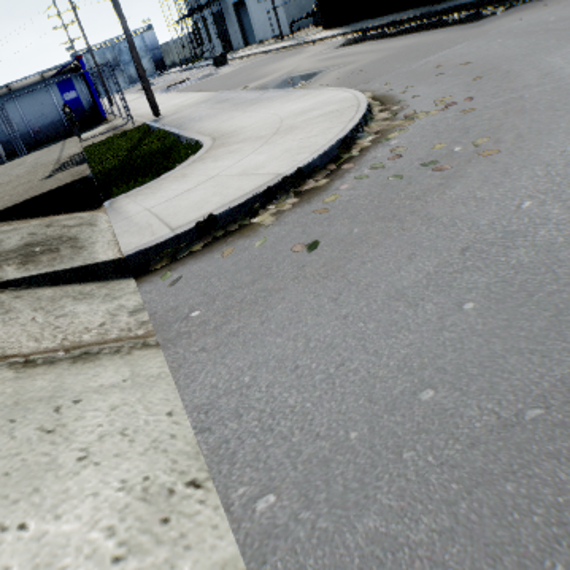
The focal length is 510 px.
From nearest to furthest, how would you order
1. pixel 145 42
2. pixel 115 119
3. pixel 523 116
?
1. pixel 523 116
2. pixel 115 119
3. pixel 145 42

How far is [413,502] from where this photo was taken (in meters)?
2.16

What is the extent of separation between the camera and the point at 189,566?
6.74ft

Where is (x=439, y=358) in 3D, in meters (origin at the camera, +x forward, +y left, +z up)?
(2.88, -0.80, -0.39)

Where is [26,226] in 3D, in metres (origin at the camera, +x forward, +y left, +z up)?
(6.72, 3.66, 0.83)

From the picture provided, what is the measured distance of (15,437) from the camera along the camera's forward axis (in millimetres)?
2711

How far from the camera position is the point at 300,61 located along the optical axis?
66.0 feet

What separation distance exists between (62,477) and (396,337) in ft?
6.55

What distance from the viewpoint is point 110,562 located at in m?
2.03

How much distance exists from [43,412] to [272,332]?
5.10ft

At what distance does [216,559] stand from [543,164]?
167 inches

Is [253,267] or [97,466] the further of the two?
[253,267]

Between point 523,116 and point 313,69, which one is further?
point 313,69

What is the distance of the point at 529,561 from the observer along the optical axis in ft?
6.16

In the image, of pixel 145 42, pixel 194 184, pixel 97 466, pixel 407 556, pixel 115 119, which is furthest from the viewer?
pixel 145 42

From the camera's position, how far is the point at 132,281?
5.02 m

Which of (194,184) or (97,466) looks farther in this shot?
(194,184)

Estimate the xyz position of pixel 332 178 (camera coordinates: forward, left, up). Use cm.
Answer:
(609, -53, 126)

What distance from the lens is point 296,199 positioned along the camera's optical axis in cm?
578

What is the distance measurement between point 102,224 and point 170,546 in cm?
513

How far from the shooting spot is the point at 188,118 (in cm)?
1383

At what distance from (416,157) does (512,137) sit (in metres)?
0.92

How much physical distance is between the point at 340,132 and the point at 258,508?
5.76 metres
